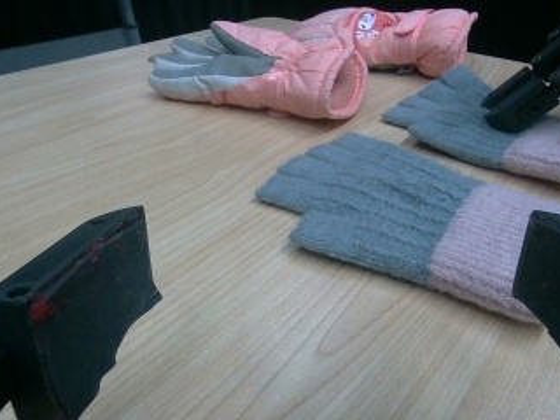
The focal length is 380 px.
Which sits in front relative to the camera, point (142,202) or point (429,41)?
Point (142,202)
What distance separates point (433,55) from the camera?
Approximately 34.5 cm
What's the depth of point (371,90) in this frame?
Approximately 35.6 cm
Can you measure point (293,237) to point (142,202)?
Approximately 9.7 cm
What depth does the camera see point (552,263) at?
Approximately 7.9 cm
How far back from the lens is point (532,308)?
Approximately 8.5 cm
Using depth, how far is point (532,308) from point (371,90)?
Approximately 30.4 cm
Point (293,237) — depth?
Approximately 18.1 cm
